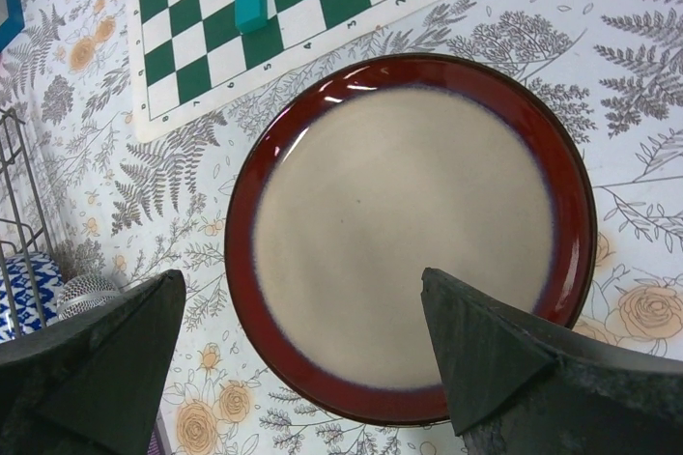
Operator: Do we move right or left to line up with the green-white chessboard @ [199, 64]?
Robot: Left
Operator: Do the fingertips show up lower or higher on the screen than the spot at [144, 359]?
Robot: Higher
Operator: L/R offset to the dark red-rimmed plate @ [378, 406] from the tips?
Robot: Right: 3.9 cm
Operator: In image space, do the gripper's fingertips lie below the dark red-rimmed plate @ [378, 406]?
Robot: No
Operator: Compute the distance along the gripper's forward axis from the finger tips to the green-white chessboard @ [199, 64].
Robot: 27.1 cm
